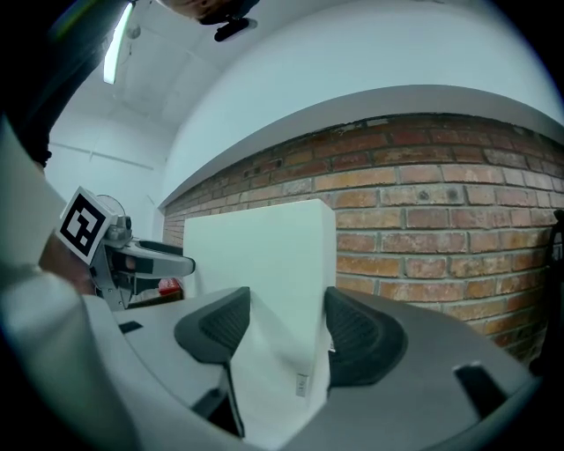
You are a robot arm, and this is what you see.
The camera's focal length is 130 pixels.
point (290, 199) or point (235, 316) farther away: Point (290, 199).
point (182, 125) camera range: 1598 mm.
point (371, 314) distance from lens: 50 mm.
